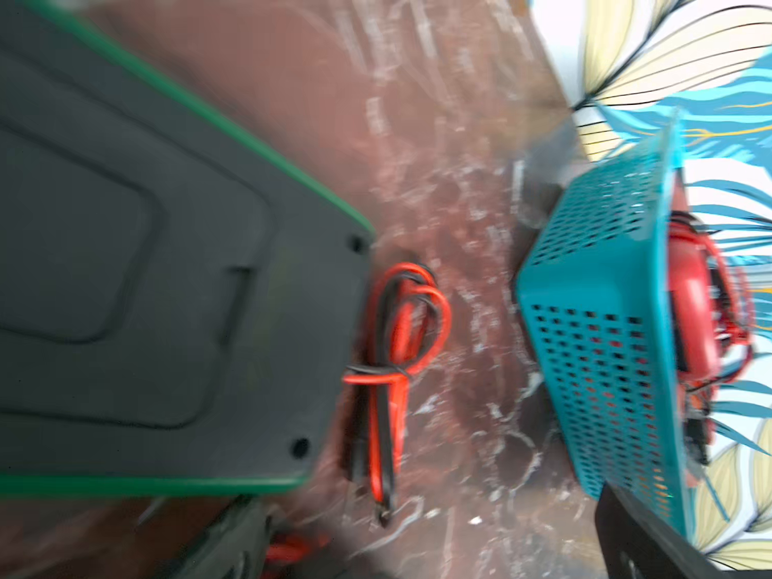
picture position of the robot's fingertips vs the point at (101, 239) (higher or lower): lower
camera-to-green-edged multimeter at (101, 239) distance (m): 0.064
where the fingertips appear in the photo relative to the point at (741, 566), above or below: above
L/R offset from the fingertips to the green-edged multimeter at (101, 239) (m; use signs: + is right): -0.062
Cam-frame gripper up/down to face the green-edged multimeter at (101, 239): up
